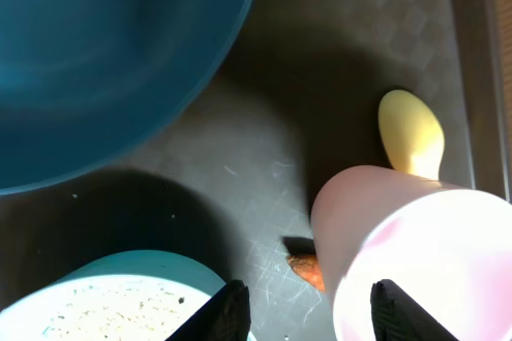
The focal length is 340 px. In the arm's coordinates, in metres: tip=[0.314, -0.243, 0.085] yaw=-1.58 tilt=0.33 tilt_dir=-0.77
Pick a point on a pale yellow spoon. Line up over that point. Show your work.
Pale yellow spoon: pixel (410, 126)
Spot straight below the gripper: (267, 204)
Error right in the picture ~ 0.073 m
Error up in the picture ~ 0.043 m
Picture right, in the arm's axes = (cos(yaw), sin(yaw)) = (cos(-1.58), sin(-1.58)) = (-0.009, -1.000)
Picture up, in the arm's axes = (-sin(yaw), cos(yaw)) = (1.000, -0.009)
Move = error right * picture right + error up * picture up = 0.073 * (-0.009, -1.000) + 0.043 * (1.000, -0.009) = (0.042, -0.073) m
Goal = tip + move = (0.314, -0.243) + (0.042, -0.073) = (0.356, -0.316) m
Length of the move = sqrt(0.042**2 + (-0.073)**2) = 0.084 m
Lined up before moving (within 0.02 m)? 0.084 >= 0.02, so no
